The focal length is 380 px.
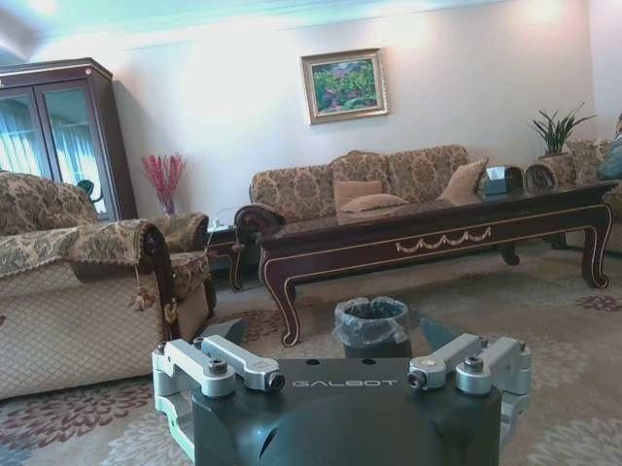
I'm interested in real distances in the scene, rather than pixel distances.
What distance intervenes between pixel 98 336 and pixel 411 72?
139.73 inches

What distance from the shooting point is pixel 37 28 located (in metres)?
3.399

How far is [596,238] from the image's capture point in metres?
1.819

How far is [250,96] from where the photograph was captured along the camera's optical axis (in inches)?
144.56

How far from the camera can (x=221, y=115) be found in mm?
3666

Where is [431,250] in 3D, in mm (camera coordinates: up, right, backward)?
(-60, 547, -1754)

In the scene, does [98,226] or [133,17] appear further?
[133,17]

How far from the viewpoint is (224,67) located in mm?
3628

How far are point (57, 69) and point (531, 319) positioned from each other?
378.6cm

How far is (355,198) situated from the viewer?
11.127ft

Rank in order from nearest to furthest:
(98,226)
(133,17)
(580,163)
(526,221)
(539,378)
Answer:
(539,378) → (98,226) → (526,221) → (580,163) → (133,17)

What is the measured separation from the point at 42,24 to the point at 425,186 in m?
3.691

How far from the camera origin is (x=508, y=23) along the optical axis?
380.0 cm

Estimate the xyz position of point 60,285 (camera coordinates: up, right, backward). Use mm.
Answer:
(-175, -917, -1383)

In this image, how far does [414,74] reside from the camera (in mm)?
3770

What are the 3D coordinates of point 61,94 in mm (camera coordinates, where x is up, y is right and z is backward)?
(1200, -2097, -3170)

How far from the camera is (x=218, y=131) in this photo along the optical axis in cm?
367.7

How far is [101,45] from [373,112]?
103.54 inches

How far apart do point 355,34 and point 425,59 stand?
0.735 meters

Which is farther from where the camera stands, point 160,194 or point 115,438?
point 160,194

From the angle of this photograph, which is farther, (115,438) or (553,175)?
(553,175)

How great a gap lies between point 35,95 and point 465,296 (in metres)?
3.604

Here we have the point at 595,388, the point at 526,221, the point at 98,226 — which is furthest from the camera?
the point at 526,221
